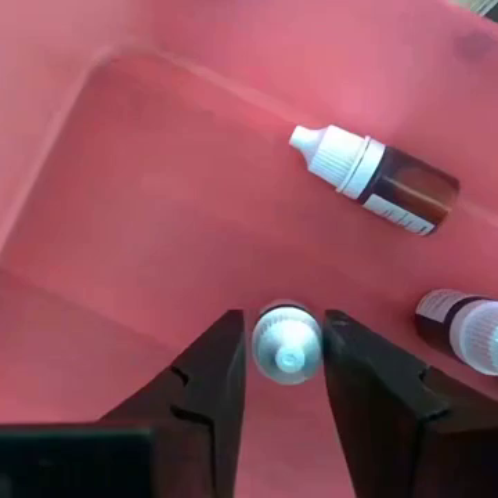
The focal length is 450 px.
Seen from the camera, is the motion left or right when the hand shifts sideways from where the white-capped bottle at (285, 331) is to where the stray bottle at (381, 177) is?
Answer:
right
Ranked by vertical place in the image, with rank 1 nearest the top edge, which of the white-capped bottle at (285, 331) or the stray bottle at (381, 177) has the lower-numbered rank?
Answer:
the stray bottle
